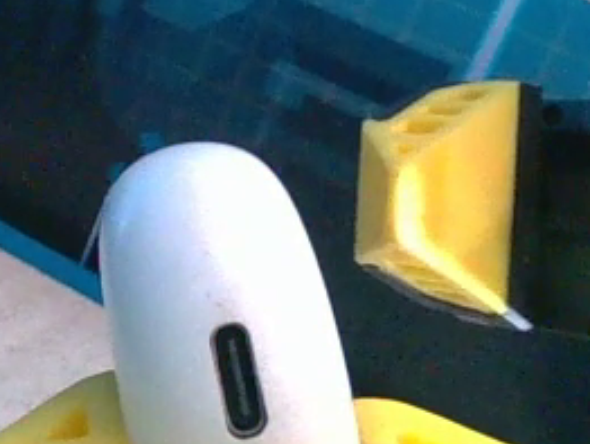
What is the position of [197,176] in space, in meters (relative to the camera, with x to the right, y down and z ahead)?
(-0.009, -0.004, 0.082)

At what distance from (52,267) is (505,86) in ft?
2.102

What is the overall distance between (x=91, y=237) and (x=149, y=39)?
0.190 metres

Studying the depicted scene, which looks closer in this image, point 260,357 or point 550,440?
point 260,357

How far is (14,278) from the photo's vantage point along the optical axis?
2.367ft

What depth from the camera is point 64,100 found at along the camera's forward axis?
776 millimetres

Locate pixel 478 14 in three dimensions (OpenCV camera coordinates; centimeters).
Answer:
(14.1, -16.0, 67.3)

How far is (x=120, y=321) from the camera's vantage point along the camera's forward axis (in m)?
0.079

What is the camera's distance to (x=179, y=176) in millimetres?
82

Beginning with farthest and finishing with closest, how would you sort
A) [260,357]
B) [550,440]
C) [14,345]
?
[550,440] → [14,345] → [260,357]

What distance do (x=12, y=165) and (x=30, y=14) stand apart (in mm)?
142

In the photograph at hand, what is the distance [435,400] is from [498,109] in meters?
0.569

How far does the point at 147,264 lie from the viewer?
0.078 metres

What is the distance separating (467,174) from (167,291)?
13.3cm

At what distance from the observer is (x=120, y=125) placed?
2.518ft

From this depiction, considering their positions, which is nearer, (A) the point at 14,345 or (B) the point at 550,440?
(A) the point at 14,345

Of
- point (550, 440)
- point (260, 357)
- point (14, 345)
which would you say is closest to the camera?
point (260, 357)

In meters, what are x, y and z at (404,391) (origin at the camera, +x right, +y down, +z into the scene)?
(0.089, 0.138, 0.753)

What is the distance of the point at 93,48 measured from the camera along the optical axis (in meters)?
0.758

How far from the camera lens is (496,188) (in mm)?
212

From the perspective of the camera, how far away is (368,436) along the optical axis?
3.28 inches

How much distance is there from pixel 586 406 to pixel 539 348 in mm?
57
